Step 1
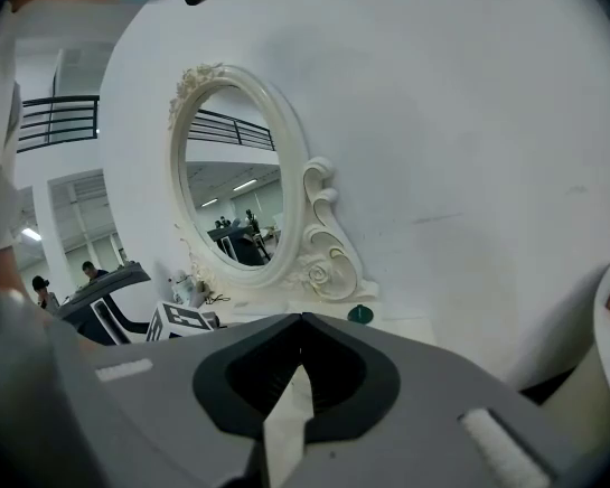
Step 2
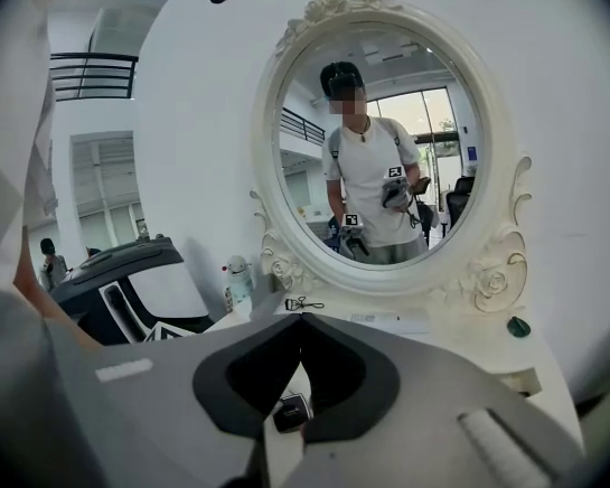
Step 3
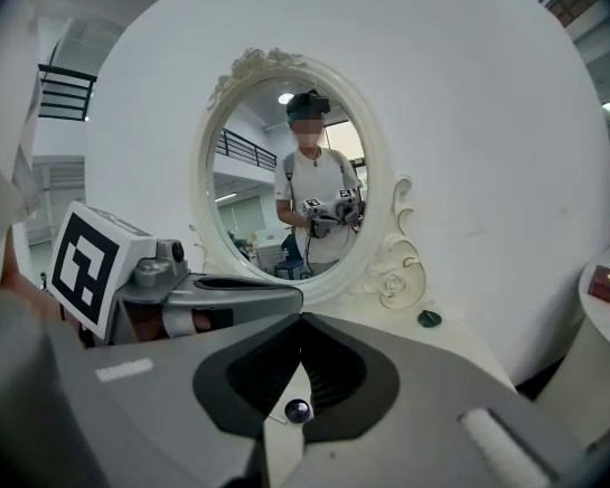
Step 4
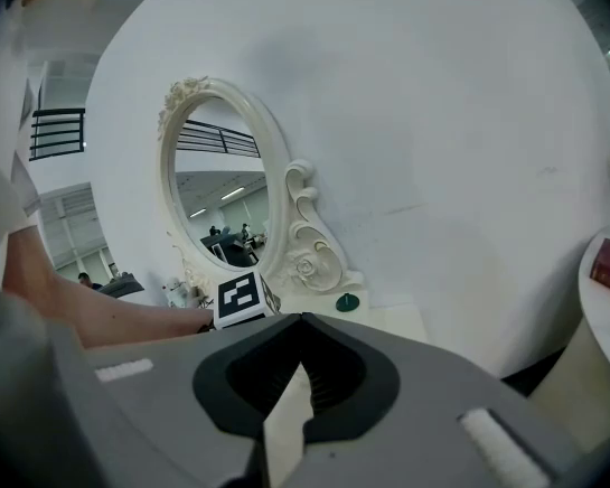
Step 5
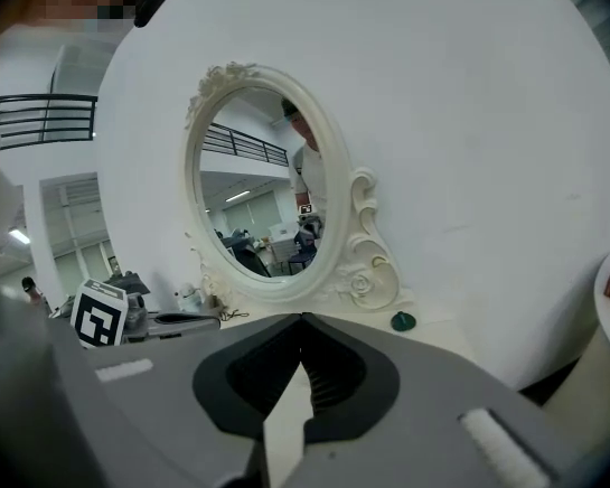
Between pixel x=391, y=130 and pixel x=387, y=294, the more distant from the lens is pixel x=387, y=294.
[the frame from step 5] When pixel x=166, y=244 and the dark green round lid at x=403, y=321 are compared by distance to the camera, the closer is the dark green round lid at x=403, y=321.
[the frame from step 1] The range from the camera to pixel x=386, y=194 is 308 millimeters.
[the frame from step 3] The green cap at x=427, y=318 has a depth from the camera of 327 millimeters.
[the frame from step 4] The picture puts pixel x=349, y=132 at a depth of 305 millimeters.
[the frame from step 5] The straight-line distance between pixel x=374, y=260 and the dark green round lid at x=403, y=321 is 151 millimeters.
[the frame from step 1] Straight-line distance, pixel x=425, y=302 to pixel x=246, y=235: 1369 millimeters.
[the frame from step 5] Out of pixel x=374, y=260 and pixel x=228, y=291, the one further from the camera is pixel x=228, y=291.
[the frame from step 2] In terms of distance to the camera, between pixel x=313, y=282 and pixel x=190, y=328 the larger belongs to pixel x=190, y=328.
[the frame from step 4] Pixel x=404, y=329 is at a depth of 350 millimeters.
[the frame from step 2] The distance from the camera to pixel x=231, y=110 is 395 millimeters.
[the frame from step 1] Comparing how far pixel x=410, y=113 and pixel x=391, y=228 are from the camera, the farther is pixel x=391, y=228.
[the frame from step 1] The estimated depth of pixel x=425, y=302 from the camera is 353 millimeters.
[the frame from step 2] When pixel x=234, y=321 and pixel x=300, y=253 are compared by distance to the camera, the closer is pixel x=300, y=253.
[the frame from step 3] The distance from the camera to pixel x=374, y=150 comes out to 303 millimeters.
